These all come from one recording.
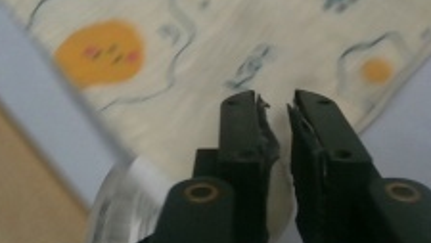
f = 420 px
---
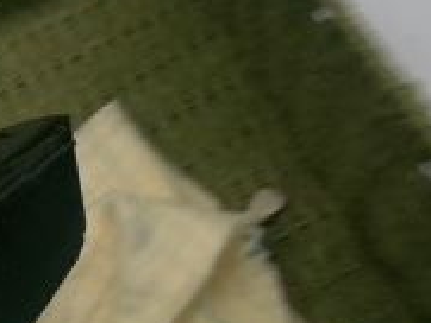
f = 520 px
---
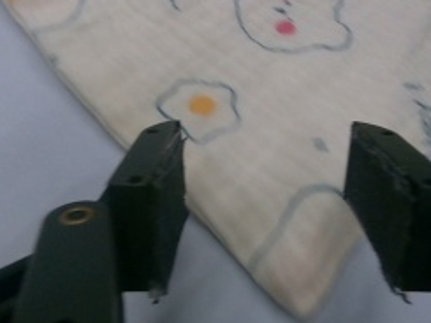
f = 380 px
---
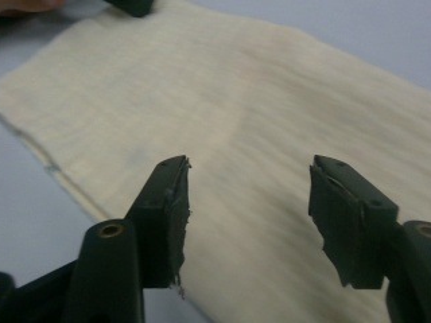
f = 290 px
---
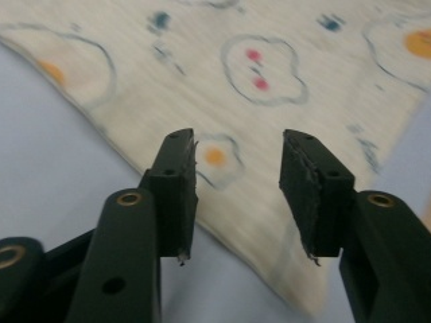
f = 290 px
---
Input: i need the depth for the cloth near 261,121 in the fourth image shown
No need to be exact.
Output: 155 mm
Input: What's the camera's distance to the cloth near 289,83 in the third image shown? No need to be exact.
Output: 150 mm
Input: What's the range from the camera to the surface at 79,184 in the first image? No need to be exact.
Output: 162 mm
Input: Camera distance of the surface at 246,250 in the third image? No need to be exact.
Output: 118 mm
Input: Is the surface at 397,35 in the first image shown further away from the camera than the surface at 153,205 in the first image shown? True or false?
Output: true
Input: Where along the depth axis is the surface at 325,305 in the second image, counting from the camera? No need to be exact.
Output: 215 mm
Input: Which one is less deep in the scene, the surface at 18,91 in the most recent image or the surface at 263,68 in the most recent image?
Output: the surface at 18,91 in the most recent image
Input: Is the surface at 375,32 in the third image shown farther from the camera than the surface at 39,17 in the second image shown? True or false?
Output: false
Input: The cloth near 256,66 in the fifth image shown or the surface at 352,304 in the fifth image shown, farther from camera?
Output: the cloth near 256,66 in the fifth image shown
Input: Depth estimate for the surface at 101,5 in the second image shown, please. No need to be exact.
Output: 281 mm
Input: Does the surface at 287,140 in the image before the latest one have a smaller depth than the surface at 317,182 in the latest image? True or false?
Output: false
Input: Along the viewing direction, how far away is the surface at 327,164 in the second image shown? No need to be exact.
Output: 208 mm
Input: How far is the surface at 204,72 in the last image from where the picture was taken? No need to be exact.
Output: 171 mm
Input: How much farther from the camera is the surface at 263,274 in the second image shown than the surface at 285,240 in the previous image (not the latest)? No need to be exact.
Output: 75 mm
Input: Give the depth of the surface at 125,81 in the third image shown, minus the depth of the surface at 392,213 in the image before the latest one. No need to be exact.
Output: 82 mm
